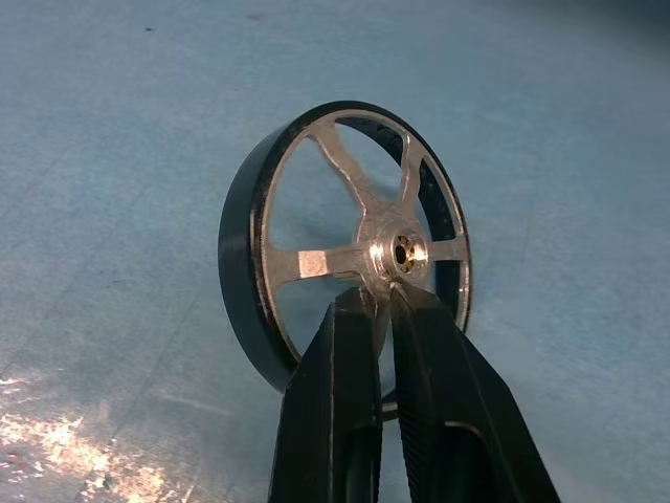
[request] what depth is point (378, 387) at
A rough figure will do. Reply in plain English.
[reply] Close to 7cm.
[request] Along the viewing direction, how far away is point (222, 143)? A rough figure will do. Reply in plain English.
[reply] It's roughly 19cm from the lens.
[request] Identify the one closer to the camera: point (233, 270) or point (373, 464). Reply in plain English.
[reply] point (373, 464)
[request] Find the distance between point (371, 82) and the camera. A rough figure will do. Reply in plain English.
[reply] Approximately 23cm.
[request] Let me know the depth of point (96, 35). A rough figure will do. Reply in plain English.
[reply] Close to 21cm.
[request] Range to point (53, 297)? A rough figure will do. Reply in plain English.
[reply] About 15cm from the camera.
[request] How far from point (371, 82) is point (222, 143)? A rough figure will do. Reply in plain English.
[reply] 9cm
